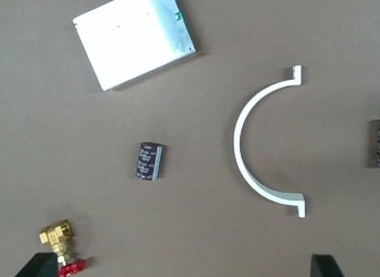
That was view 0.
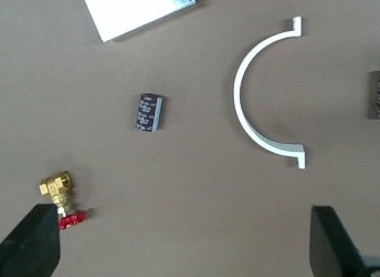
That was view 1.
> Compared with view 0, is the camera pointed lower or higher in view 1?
lower
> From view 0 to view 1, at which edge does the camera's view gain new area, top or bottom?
bottom
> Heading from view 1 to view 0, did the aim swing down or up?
up
